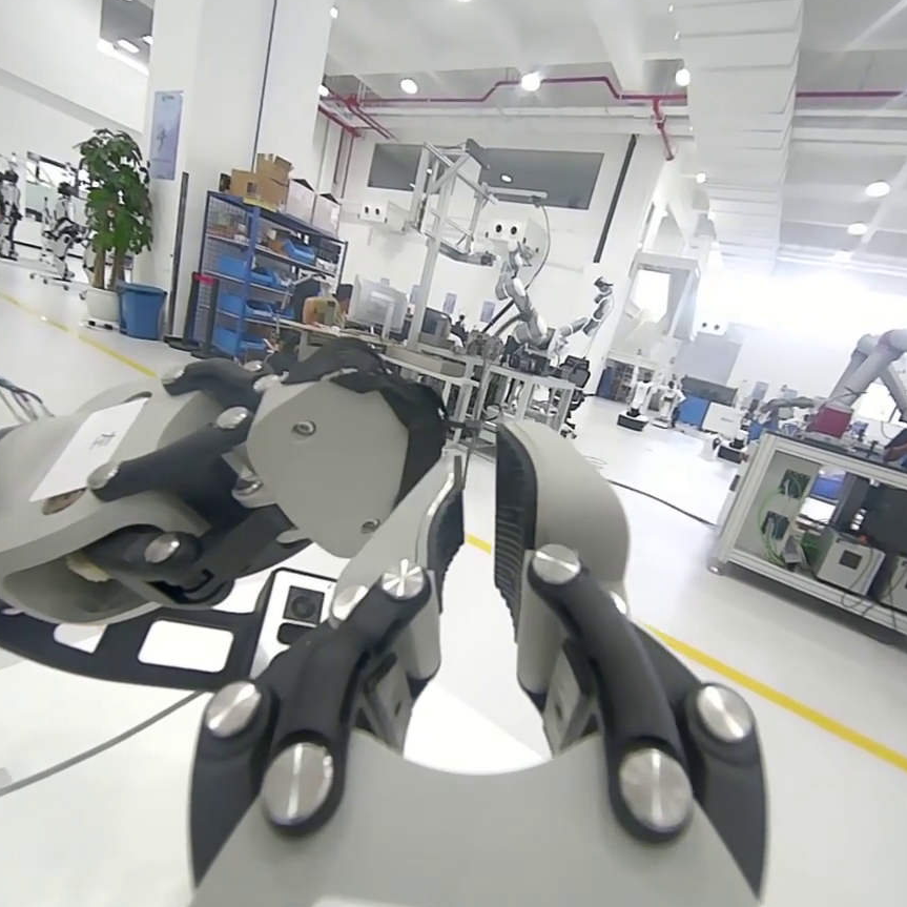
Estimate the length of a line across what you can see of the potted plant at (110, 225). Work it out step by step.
True size: about 50.5 cm
Edge pixels: (88, 227), (151, 224)
Size in pixels = sqrt((151 - 88)^2 + (227 - 224)^2) = 63 px
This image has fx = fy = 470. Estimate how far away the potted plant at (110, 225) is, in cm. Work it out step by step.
Distance = focal length * true size / size in pixels = 470 * 50.5 / 63 = 376.7 cm
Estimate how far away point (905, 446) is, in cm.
286.3
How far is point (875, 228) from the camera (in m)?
5.619
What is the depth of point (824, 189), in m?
5.481
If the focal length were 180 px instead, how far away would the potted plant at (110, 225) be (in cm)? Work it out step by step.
Distance = focal length * true size / size in pixels = 180 * 50.5 / 63 = 144.3 cm
